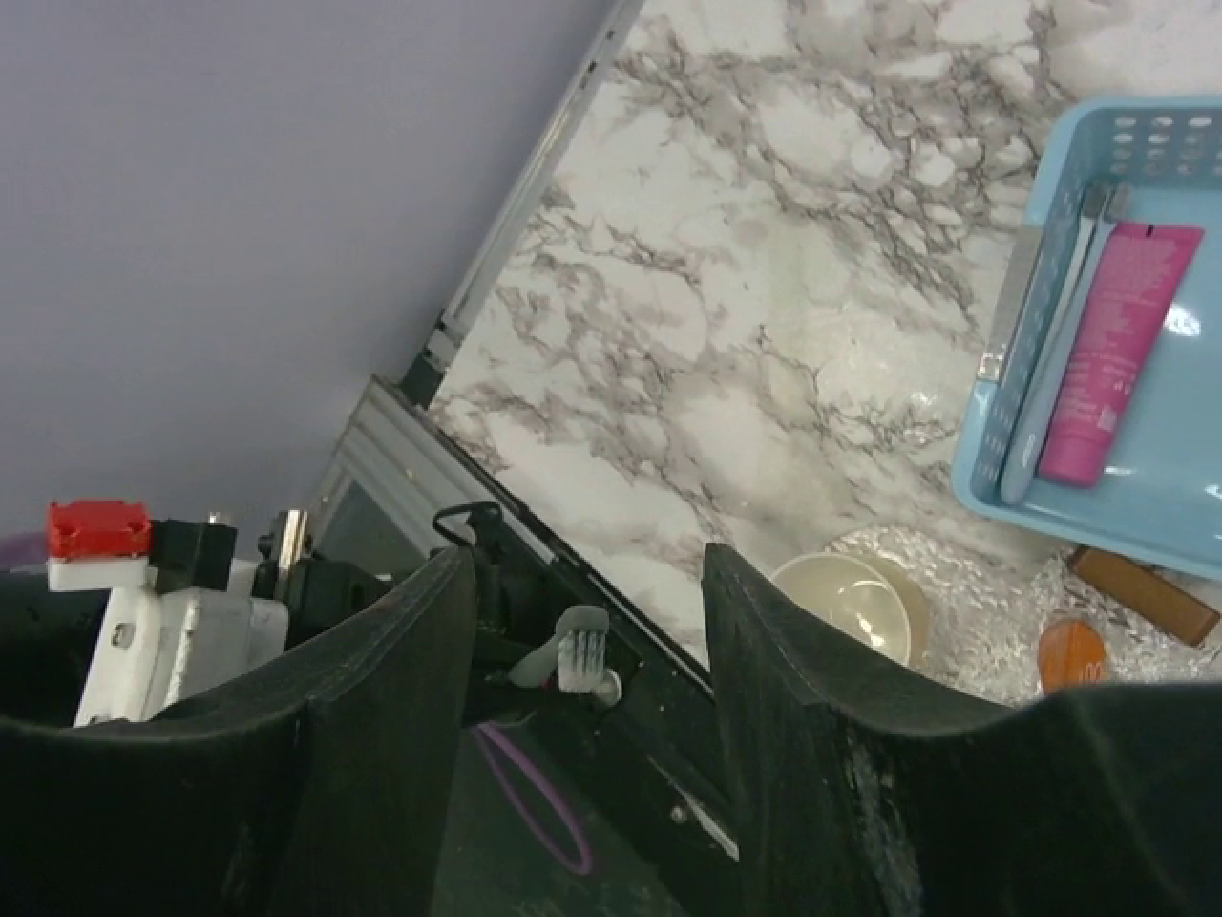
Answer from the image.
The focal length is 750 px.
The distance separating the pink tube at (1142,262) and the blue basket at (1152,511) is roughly 13 cm.
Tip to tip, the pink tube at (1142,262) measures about 15 cm.
